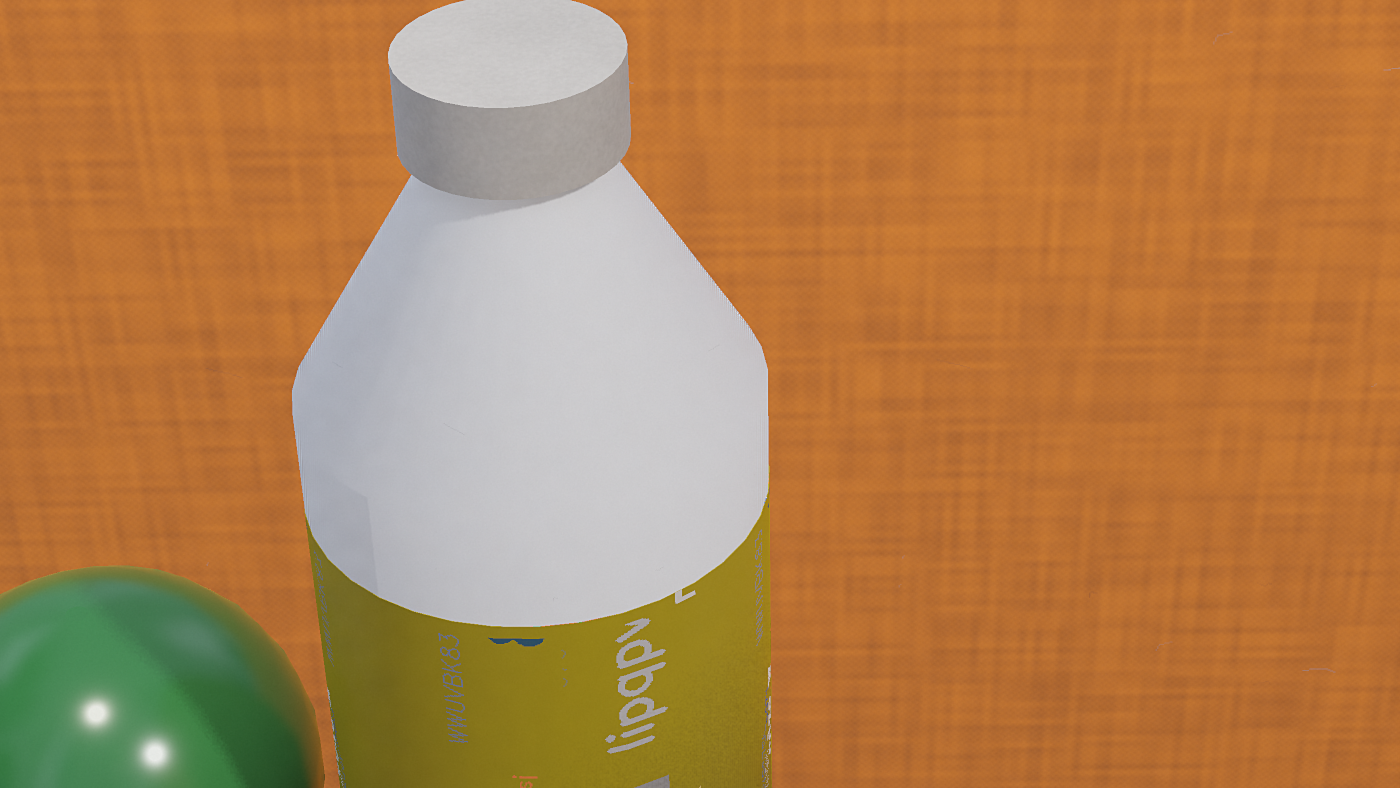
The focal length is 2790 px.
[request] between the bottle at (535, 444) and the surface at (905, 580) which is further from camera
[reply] the surface at (905, 580)
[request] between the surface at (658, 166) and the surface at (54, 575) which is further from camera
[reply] the surface at (658, 166)
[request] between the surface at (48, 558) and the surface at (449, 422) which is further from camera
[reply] the surface at (48, 558)
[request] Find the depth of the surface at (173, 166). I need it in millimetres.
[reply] roughly 727 millimetres
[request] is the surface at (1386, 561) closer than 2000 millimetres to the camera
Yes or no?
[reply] yes
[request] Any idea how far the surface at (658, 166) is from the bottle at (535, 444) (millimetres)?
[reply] roughly 379 millimetres
